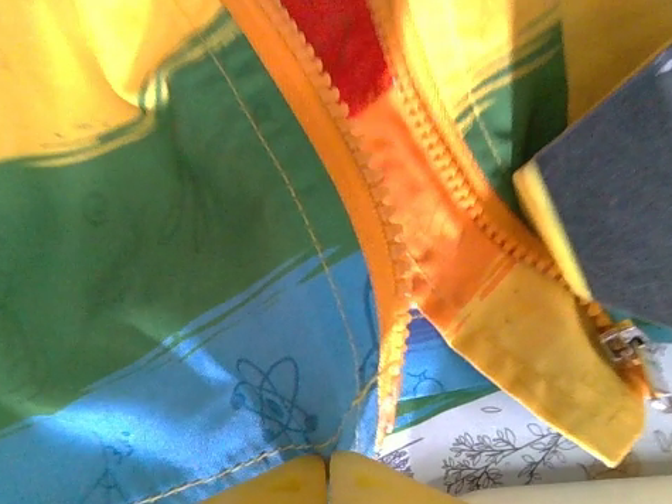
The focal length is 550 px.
The range from the camera to the spot at (262, 123) is 0.12 m.
A straight line from the spot at (68, 340) to the spot at (645, 382) would be 0.14 m long.
The real-world distance between the spot at (262, 123) and the spot at (375, 254) is approximately 0.04 m.
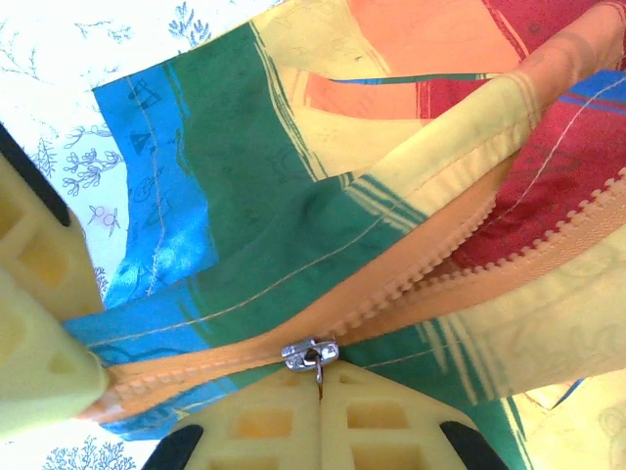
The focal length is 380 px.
The range from the camera to the spot at (56, 345) is 0.07 m.
A straight line from the spot at (96, 245) to the spot at (229, 449) would be 0.19 m long.
The real-world distance between the spot at (56, 345) and the spot at (195, 427) is approximately 0.04 m.
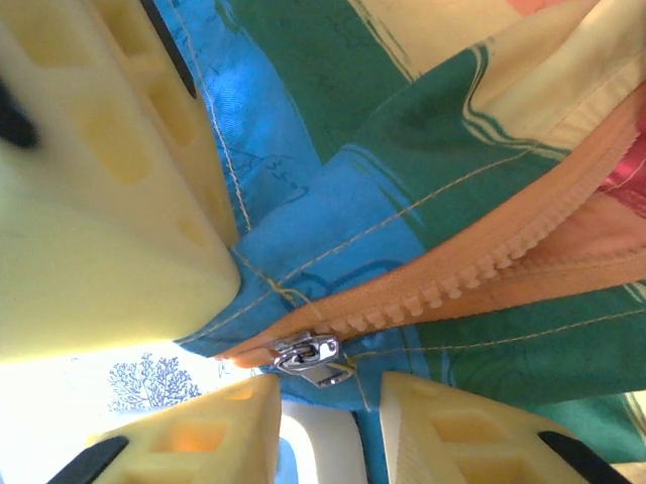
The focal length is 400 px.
The range from the camera to the spot at (449, 353) is 0.11 m.
A straight line from the spot at (311, 452) to the spot at (574, 273) would be 0.10 m long.
The real-world distance between the spot at (449, 353) and the spot at (602, 444) is approximately 0.06 m.
